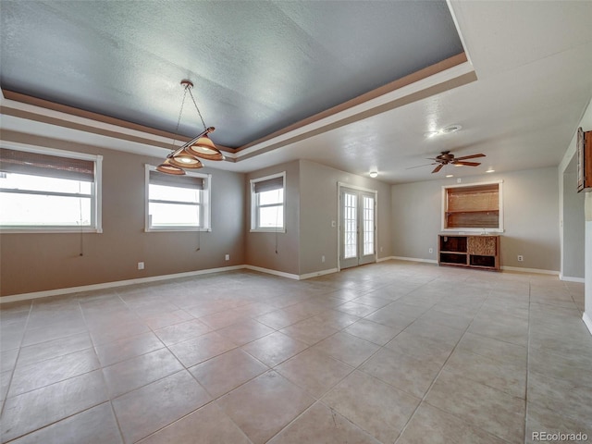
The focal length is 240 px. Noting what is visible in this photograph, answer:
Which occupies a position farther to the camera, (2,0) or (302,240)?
(302,240)

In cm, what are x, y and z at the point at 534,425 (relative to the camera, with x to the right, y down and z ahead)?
(136, 116, 138)

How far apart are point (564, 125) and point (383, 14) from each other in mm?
3335

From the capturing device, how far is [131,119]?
3916mm

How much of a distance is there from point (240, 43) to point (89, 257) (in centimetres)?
428

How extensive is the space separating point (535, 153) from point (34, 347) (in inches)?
307

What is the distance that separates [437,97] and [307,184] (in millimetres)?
2971

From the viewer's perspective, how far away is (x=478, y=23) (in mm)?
1729

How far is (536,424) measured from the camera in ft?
4.57

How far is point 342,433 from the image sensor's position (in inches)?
52.1

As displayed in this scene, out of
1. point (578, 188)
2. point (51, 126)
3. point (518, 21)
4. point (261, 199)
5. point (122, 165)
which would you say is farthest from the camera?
point (261, 199)

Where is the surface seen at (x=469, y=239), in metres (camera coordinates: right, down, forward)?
(4.52, 0.45, 6.30)

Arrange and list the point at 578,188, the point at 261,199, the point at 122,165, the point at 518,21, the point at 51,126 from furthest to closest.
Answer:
the point at 261,199
the point at 122,165
the point at 51,126
the point at 578,188
the point at 518,21

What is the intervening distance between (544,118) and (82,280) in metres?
7.35

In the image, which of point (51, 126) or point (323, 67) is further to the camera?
point (51, 126)

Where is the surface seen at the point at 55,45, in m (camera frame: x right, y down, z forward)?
(-2.31, -1.69, 2.32)

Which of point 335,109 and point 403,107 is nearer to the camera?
point 403,107

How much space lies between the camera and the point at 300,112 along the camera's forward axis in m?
3.65

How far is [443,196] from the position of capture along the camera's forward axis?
7098mm

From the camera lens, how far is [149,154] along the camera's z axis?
4.73 metres

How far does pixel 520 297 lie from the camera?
12.4 feet

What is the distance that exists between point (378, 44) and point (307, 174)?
10.1 feet

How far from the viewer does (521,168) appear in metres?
5.84
